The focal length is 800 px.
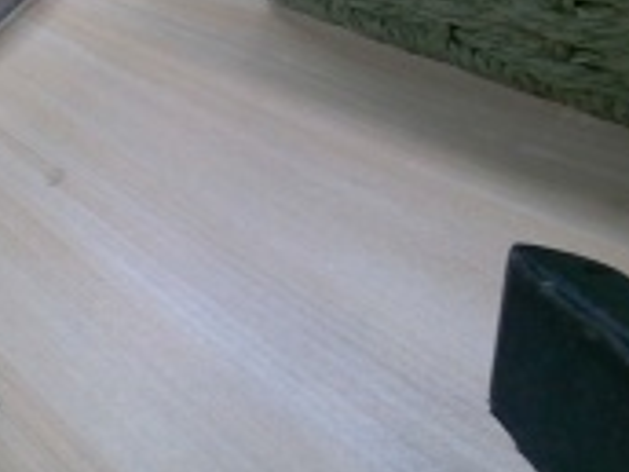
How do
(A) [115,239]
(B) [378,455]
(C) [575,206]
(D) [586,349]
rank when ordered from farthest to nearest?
(A) [115,239], (C) [575,206], (B) [378,455], (D) [586,349]

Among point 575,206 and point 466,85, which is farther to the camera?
point 466,85

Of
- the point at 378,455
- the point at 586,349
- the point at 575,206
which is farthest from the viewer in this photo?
the point at 575,206

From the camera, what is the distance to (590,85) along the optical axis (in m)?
0.173

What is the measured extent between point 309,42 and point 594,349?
0.145 meters

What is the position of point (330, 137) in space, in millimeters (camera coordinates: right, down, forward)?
(3, -23, 191)

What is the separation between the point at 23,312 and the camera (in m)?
0.181

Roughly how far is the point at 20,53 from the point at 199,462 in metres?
0.153

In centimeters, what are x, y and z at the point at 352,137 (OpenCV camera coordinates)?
(0.8, -2.3, 19.0)

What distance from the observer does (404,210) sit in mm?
175

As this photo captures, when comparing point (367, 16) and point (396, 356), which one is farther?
point (367, 16)

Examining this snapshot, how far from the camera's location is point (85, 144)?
21.0 centimetres

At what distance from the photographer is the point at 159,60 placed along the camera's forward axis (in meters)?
0.223

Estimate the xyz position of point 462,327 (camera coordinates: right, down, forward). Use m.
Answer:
(0.027, 0.017, 0.157)

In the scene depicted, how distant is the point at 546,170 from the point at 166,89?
0.100 m

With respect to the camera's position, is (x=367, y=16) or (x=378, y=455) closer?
(x=378, y=455)

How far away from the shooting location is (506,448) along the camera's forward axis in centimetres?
14.2

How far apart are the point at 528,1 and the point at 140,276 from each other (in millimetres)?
99

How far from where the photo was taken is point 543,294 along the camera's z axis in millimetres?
94

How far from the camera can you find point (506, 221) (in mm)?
168

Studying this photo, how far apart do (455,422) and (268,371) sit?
1.43 inches

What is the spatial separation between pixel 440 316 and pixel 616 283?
6.8 centimetres

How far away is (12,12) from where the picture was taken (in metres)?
0.254
